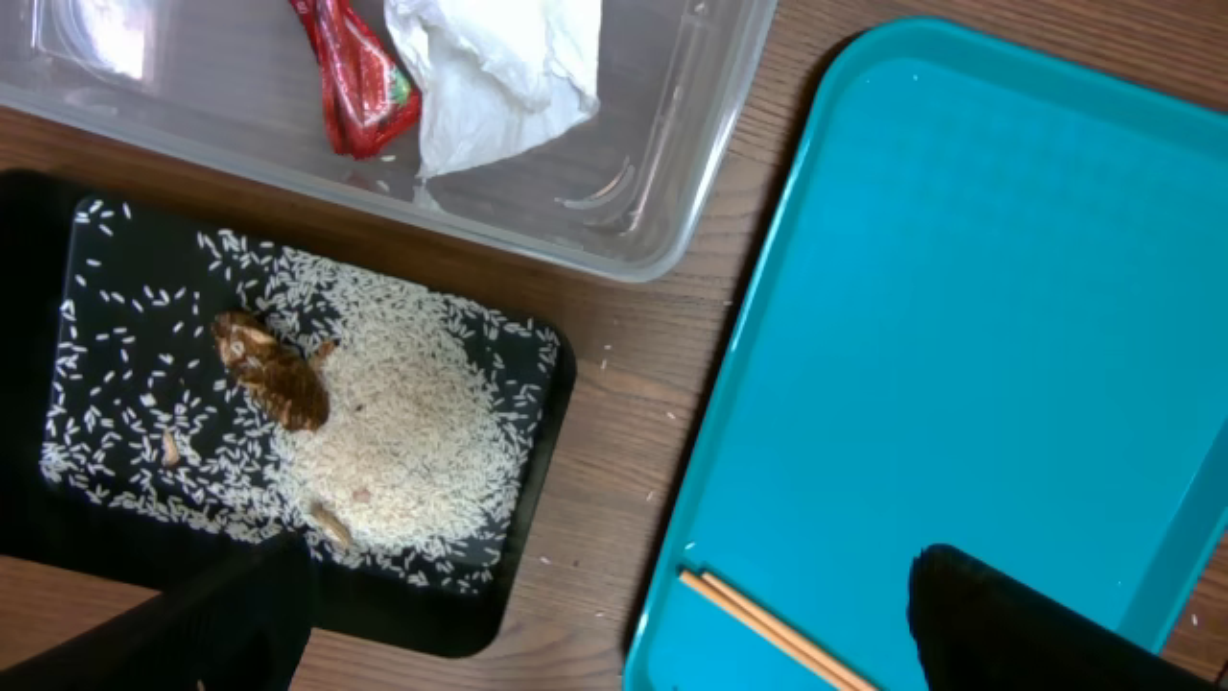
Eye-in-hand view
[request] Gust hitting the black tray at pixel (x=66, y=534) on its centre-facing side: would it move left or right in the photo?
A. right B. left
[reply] B
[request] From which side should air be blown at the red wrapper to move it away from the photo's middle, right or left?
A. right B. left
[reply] A
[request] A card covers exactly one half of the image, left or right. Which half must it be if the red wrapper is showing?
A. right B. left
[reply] A
